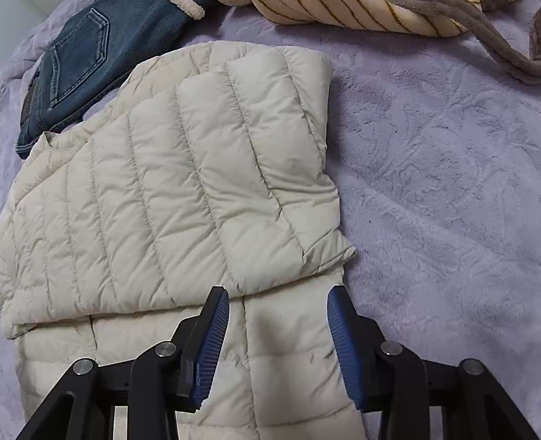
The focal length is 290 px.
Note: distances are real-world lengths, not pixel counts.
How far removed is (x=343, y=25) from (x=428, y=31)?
68 mm

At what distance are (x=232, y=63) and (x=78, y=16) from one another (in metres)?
0.350

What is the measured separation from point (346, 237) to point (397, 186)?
4.3 centimetres

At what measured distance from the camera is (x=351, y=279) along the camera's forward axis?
6.01 inches

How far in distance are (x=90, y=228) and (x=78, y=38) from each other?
33.3 centimetres

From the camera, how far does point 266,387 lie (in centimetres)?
13.5

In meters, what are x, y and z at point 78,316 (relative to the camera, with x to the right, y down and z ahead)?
(-0.147, 0.073, 0.174)

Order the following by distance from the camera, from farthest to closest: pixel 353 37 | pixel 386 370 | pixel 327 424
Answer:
1. pixel 353 37
2. pixel 327 424
3. pixel 386 370

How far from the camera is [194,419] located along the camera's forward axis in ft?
0.461

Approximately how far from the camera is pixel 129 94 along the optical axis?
0.743 feet

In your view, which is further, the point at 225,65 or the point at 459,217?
the point at 225,65

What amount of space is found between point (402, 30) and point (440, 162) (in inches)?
4.09

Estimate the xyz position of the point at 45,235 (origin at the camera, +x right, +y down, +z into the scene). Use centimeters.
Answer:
(-19.5, 1.3, 19.1)

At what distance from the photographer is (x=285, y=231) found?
158 millimetres

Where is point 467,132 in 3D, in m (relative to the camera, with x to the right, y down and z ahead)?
(0.124, -0.056, 0.143)

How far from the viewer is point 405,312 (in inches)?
5.61

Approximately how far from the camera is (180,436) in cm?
14.0

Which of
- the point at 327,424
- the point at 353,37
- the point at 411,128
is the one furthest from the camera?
the point at 353,37

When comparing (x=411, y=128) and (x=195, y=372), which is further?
(x=411, y=128)

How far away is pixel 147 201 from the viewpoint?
0.547ft

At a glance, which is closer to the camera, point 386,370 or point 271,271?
point 386,370

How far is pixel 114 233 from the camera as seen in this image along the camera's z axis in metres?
0.165

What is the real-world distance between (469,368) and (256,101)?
0.170 m
